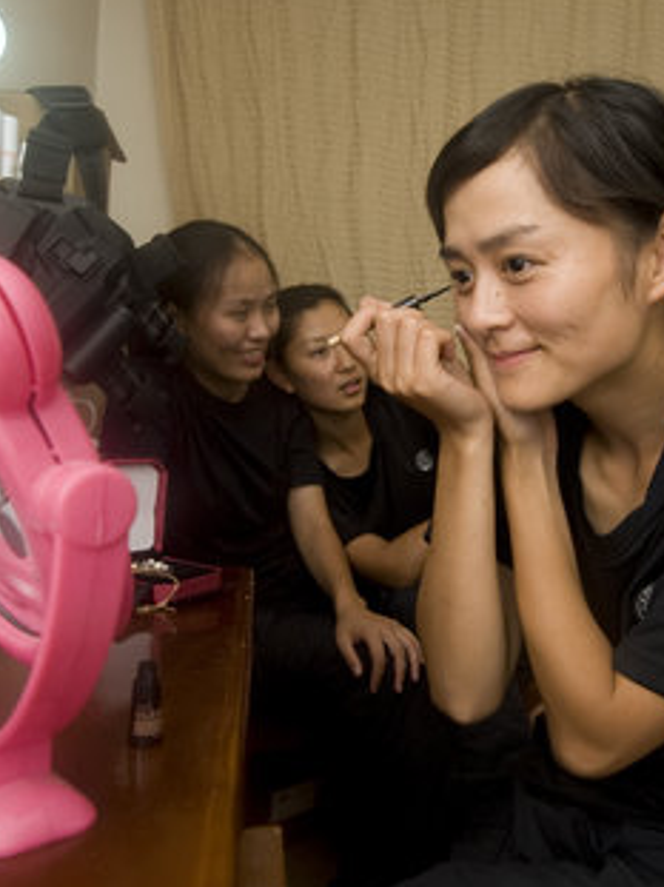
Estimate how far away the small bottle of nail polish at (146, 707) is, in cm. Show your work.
Edge pixels: (149, 658), (145, 746)
Actual size: about 6.1 cm
Size in the image = sqrt((149 - 145)^2 + (746 - 658)^2) = 88 px
Focal length: about 850 px
Distance = focal length * actual size / size in the image = 850 * 6.1 / 88 = 58.9 cm
